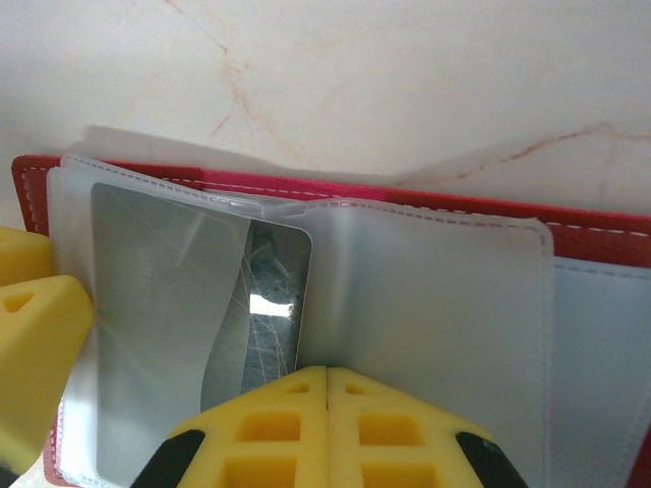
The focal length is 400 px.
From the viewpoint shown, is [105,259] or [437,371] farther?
[105,259]

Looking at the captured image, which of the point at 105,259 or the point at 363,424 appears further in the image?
the point at 105,259

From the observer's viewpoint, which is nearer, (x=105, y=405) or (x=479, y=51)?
(x=479, y=51)

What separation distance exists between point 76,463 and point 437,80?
0.486 feet

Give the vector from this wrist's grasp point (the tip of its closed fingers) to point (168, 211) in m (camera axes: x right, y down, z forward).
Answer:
(-0.039, -0.041, 0.002)

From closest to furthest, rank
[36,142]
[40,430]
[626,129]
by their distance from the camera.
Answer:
[626,129]
[40,430]
[36,142]

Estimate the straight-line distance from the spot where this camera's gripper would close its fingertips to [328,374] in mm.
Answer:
10

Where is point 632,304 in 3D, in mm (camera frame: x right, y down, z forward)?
(55, 11, 71)

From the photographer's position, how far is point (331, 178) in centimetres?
8.3

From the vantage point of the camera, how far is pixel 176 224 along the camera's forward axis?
3.80 inches

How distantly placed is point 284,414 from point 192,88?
0.070 meters

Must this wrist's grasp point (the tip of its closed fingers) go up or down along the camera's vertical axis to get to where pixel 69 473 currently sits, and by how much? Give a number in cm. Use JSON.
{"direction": "down", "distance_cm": 4.0}

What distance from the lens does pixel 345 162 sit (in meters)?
0.081

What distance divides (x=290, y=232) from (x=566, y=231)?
53 mm

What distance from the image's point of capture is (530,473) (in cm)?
8.3

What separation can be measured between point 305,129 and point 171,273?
2.00 inches

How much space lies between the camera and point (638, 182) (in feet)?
0.216

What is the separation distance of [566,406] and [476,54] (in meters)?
0.069

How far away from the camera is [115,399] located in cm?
11.6

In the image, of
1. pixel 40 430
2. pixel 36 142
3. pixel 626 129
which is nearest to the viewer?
pixel 626 129

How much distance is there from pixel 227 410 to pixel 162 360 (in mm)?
48

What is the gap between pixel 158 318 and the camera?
4.18 inches

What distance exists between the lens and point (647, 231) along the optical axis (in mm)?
66

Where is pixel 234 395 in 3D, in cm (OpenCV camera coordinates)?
(-2.3, 4.0, 10.4)

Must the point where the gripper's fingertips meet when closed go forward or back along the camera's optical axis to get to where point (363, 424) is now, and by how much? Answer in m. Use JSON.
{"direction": "back", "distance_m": 0.024}

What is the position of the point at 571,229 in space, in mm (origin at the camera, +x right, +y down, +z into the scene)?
(44, -3, 70)

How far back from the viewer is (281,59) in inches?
3.14
